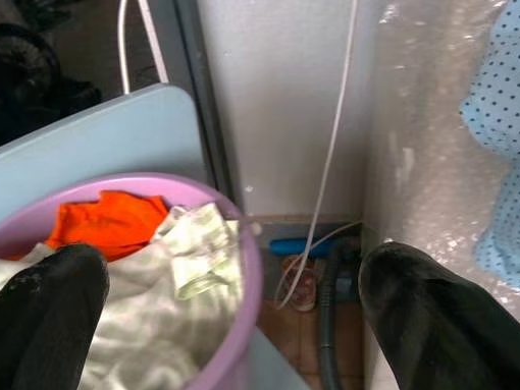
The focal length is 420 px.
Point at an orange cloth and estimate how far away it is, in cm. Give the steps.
Location: (119, 223)
Edges: (56, 218), (154, 231)
Size in pixels = sqrt((154 - 56)^2 + (231 - 218)^2) = 99 px
True size: about 11.7 cm
Depth = focal length * true size / size in pixels = 420 * 11.7 / 99 = 49.6 cm
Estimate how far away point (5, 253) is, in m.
0.481
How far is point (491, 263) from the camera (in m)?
0.385
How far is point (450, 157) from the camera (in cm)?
35.0
